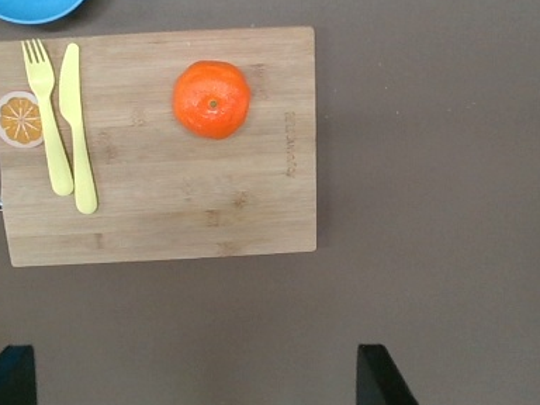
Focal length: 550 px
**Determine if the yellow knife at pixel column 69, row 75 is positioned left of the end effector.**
yep

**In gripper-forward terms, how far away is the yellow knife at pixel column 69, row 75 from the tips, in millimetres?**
377mm

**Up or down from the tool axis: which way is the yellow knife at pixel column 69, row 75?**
up

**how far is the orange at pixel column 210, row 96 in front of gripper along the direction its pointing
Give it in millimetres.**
329mm

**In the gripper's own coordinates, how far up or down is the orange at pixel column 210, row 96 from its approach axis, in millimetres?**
up by 82mm

